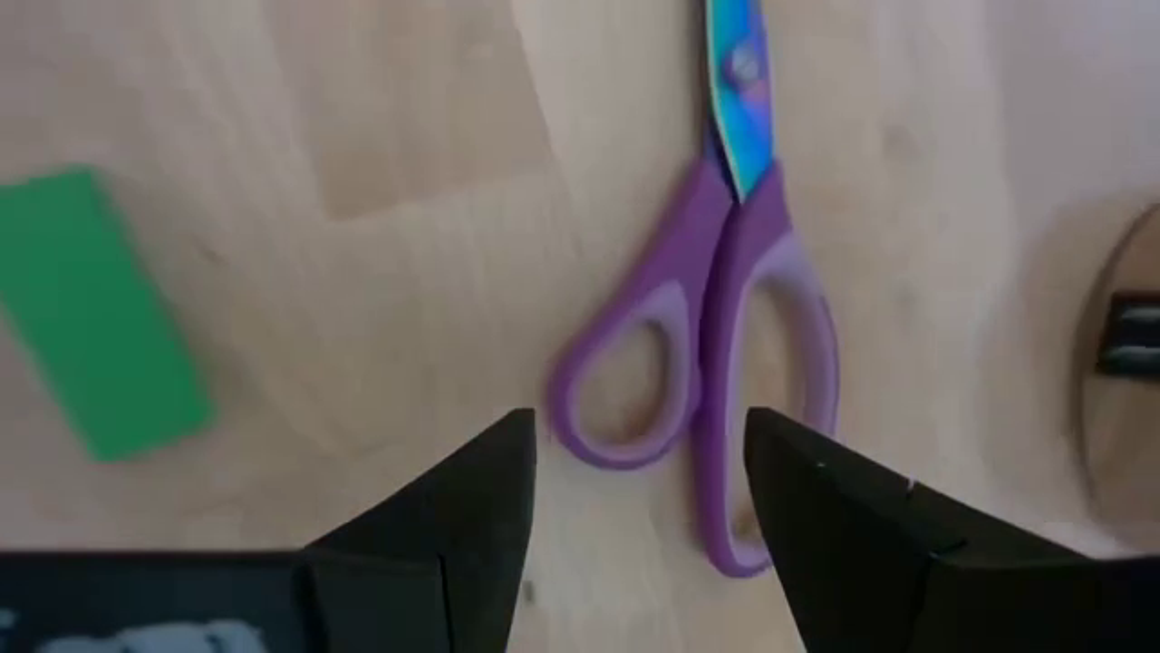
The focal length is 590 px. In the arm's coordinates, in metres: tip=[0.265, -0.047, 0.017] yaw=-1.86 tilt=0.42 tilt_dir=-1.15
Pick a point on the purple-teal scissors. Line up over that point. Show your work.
Purple-teal scissors: pixel (698, 345)
Spot straight below the gripper: (588, 397)
Gap right in the image ≈ 0.027 m
Gap up in the image ≈ 0.011 m
Image right, in the arm's axes = (cos(yaw), sin(yaw)) = (cos(-1.86), sin(-1.86)) = (-0.285, -0.958)
Image up, in the arm's axes = (-sin(yaw), cos(yaw)) = (0.958, -0.285)
Move = gap right × image right + gap up × image up = 0.027 × (-0.285, -0.958) + 0.011 × (0.958, -0.285) = (0.003, -0.029) m
New position = tip + move = (0.265, -0.047) + (0.003, -0.029) = (0.268, -0.076) m
Length of the move = √(0.003² + (-0.029)²) = 0.029 m
Lined up already (within 0.02 m)? 0.029 ≥ 0.02, so no
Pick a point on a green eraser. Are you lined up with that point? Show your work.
Green eraser: pixel (100, 309)
Spot straight below the gripper: (588, 397)
Gap right in the image ≈ -0.091 m
Gap up in the image ≈ 0.022 m
Image right, in the arm's axes = (cos(yaw), sin(yaw)) = (cos(-1.86), sin(-1.86)) = (-0.285, -0.958)
Image up, in the arm's axes = (-sin(yaw), cos(yaw)) = (0.958, -0.285)
Move = gap right × image right + gap up × image up = -0.091 × (-0.285, -0.958) + 0.022 × (0.958, -0.285) = (0.047, 0.081) m
New position = tip + move = (0.265, -0.047) + (0.047, 0.081) = (0.312, 0.034) m
Length of the move = √(0.047² + 0.081²) = 0.094 m
Lined up (within 0.02 m)? 0.094 ≥ 0.02, so no
